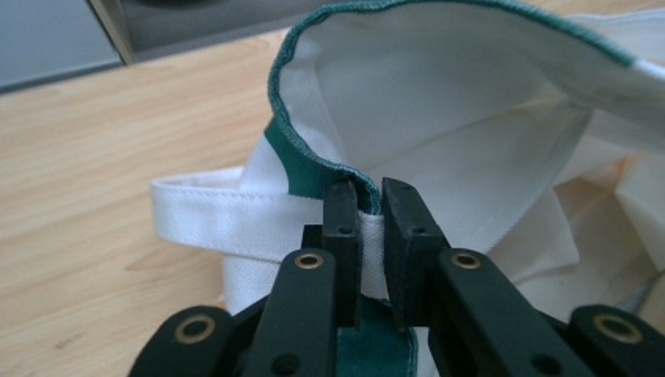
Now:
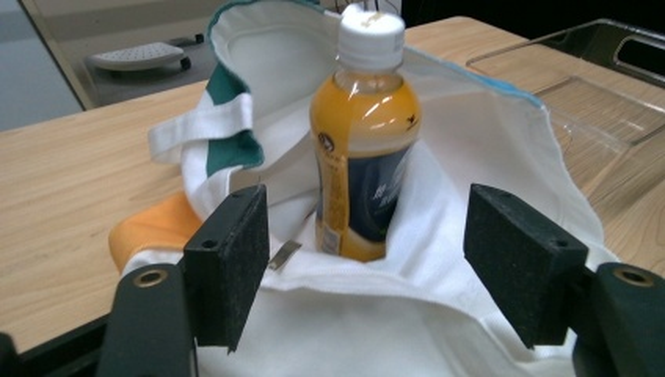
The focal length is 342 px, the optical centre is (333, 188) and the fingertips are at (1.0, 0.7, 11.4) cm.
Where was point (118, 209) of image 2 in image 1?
[106, 290]
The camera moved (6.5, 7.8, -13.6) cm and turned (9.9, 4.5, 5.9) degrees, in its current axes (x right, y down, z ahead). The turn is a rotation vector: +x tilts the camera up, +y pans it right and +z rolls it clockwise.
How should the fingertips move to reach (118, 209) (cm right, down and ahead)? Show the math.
Match in image 1: (106, 290)
Lens distortion: small
Corrected for the turn = (106, 290) rotated by (-9.9, -4.5, -5.9) degrees = (61, 396)
Disparity in y = 396 − 209 = 187 px
Pixels from centre = 396 − 188 = 208 px
Depth = (focal length × move down − pixels from centre × move ahead) ÷ disparity = (342 × 7.8 − 208 × (-13.6)) ÷ 187 = (2667.6 − (-2828.8)) ÷ 187 = 5496.4 ÷ 187 = 29.4 cm
Right of the camera ≈ -18.7 cm
Down from the camera ≈ 1.8 cm
From the fingertips = (right, down, depth) − fingertips = (-18.7, 1.8, 29.4) − (1.0, 0.7, 11.4) = (-19.7, 1.1, 18.0) cm
Would closing now pinch that exact spot? no
